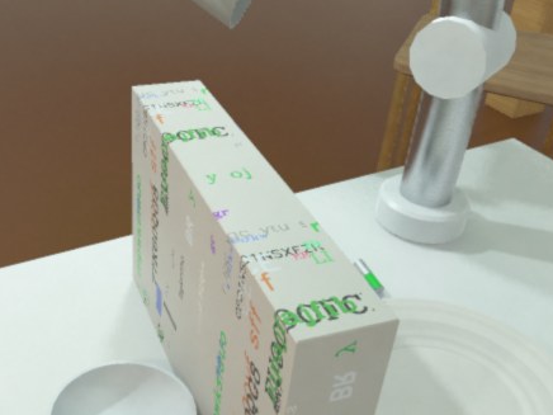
(1) Tell me how far into the scene the surface at [362, 217] sits, measured from the camera.
Solution: 0.806 m
(2) Tell me the distance from the viewpoint to the box at [255, 317].
Solution: 0.389 m
(3) How far are the box at [255, 317] and the surface at [376, 288] from each other?
Solution: 0.317 m
(4) Measured from the camera, is the surface at [316, 376] farther than the surface at [334, 109]? Answer yes or no.
Solution: No
